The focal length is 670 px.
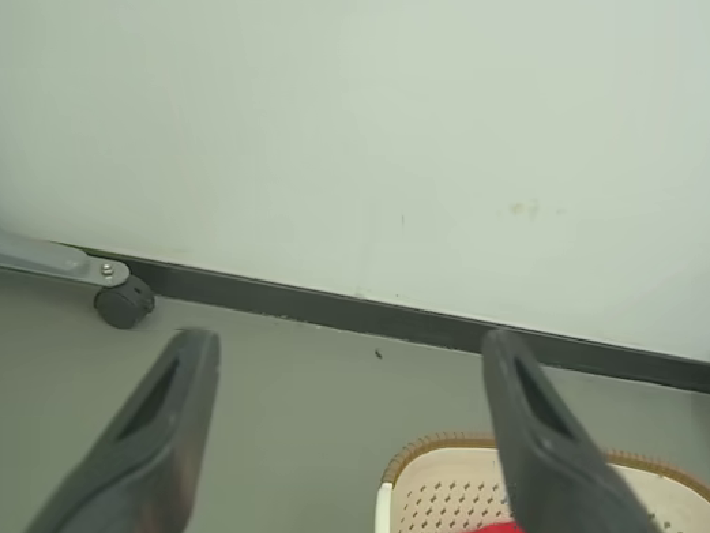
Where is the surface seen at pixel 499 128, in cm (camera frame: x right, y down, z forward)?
(14.4, -13.5, 66.5)

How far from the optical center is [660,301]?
762mm

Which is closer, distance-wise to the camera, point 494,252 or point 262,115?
point 262,115

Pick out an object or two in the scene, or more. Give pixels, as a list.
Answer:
- cream basket (410,509)

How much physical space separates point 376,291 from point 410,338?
0.078 m

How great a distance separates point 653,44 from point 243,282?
1.603 ft

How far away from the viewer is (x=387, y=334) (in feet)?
2.637

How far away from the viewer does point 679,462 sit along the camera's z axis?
2.367 ft

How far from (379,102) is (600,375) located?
44.1cm

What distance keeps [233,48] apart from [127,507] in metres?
0.620

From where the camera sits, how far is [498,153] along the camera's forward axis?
0.680m

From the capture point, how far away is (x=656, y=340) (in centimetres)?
79.3

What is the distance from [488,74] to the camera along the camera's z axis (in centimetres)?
63.7

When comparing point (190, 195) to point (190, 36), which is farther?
point (190, 195)

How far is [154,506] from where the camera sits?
7.6cm

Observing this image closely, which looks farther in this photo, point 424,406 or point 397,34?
point 424,406

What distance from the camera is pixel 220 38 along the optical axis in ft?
2.081

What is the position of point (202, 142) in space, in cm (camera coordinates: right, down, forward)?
(-15.7, -12.8, 69.2)
